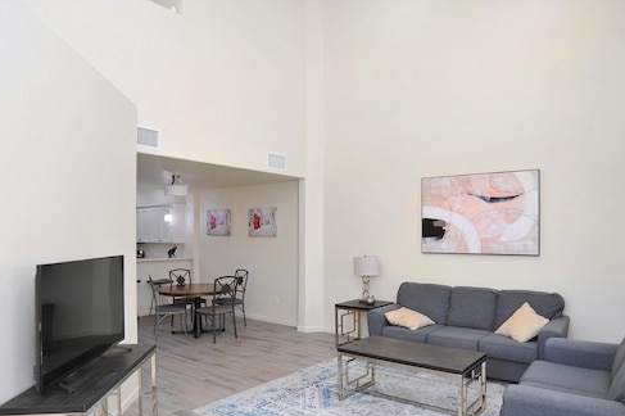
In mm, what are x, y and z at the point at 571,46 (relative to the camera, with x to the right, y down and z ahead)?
(2967, -1841, 4993)

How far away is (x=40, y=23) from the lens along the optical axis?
2.73 m

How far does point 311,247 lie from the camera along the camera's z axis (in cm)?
688

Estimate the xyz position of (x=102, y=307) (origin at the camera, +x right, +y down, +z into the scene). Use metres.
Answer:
(-1.38, 0.66, 3.06)

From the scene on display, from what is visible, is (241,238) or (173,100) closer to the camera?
(173,100)

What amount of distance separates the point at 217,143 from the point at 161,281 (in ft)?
8.90

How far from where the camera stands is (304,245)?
684 centimetres

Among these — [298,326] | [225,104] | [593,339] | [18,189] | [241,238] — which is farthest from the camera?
[241,238]

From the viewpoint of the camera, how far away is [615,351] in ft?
11.2

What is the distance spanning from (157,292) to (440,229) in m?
4.31

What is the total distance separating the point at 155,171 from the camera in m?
6.44

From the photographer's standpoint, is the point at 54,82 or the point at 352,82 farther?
the point at 352,82

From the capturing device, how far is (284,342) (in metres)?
6.28

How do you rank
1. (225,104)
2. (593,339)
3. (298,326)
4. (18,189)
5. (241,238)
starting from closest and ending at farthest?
1. (18,189)
2. (593,339)
3. (225,104)
4. (298,326)
5. (241,238)

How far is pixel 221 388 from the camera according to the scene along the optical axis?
4448 mm

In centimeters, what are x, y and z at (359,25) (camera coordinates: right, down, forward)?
(71, -265, 662)

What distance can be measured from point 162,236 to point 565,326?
7.97 m

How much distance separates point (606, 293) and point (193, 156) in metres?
4.88

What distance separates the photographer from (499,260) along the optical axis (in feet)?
17.4

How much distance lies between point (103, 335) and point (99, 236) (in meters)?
0.80

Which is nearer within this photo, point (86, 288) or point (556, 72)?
point (86, 288)

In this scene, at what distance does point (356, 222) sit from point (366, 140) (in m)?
1.21

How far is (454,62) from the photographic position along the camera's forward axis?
19.0ft
